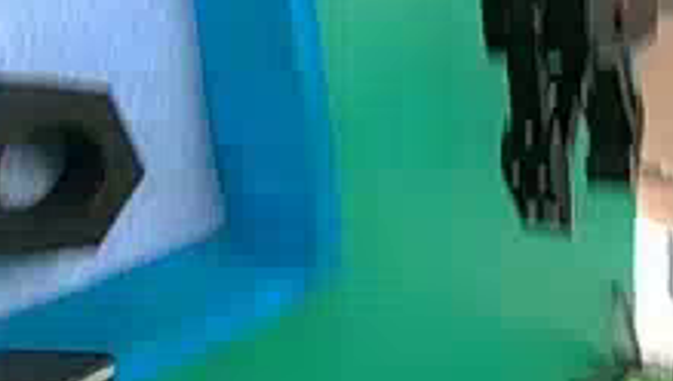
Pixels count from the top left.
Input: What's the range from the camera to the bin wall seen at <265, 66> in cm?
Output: 40.6
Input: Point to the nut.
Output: <78, 216>
